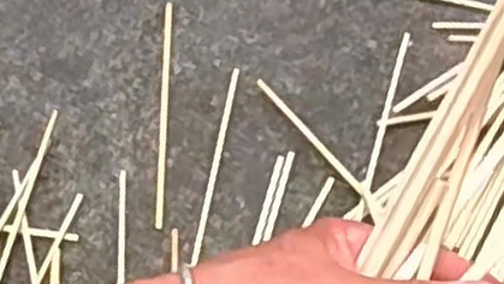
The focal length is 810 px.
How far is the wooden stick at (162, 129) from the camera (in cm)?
78.5
